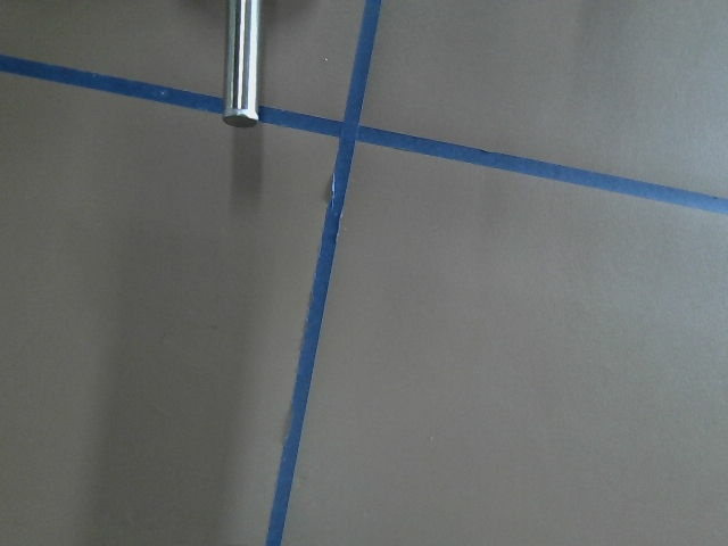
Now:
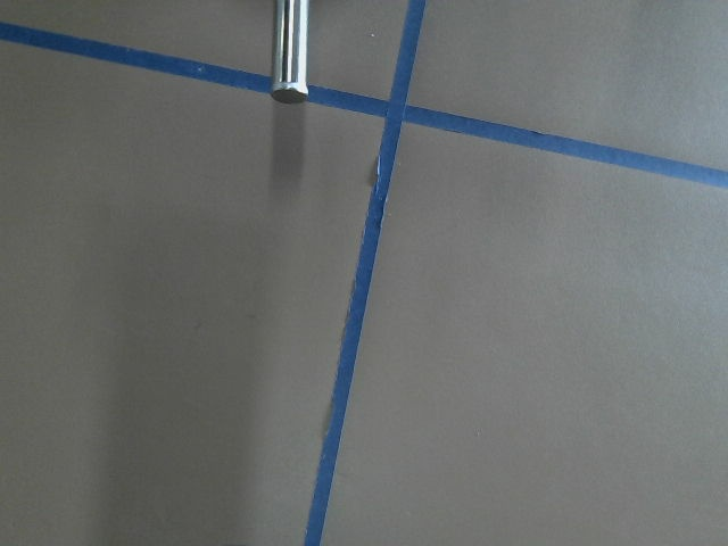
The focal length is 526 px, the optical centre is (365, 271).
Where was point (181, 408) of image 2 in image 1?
[147, 415]
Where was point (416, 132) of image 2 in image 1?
[369, 151]
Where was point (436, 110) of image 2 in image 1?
[388, 130]
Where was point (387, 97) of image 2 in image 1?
[341, 118]
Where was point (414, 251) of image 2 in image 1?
[368, 264]
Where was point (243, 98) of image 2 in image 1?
[204, 120]
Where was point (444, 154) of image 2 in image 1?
[395, 171]
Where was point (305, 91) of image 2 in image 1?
[255, 117]
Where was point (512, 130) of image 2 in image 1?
[460, 148]
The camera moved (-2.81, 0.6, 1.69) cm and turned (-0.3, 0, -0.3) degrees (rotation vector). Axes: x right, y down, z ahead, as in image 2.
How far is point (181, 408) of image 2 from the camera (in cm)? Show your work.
Match in image 1: (147, 415)
Lens distortion: small
With the camera's turn undone = (147, 415) rotated by (0.3, 0, 0.3) degrees = (147, 411)
Parallax in x = 147 - 181 = -34 px
Pixels from centre = 147 - 365 = -218 px
Depth = (focal length · move right - pixels from centre · move ahead) / parallax = (526 · (-2.81) - (-218) · 1.69) / (-34) = (-1478.06 - (-368.42)) / (-34) = -1109.64 / (-34) = 32.6 cm
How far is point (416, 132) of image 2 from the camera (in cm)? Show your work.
Match in image 1: (369, 151)
Lens distortion: small
With the camera's turn undone = (369, 151) rotated by (0.3, 0, 0.3) degrees = (370, 148)
Parallax in x = 370 - 416 = -46 px
Pixels from centre = 370 - 365 = 5 px
Depth = (focal length · move right - pixels from centre · move ahead) / parallax = (526 · (-2.81) - 5 · 1.69) / (-46) = (-1478.06 - 8.45) / (-46) = -1486.51 / (-46) = 32.3 cm
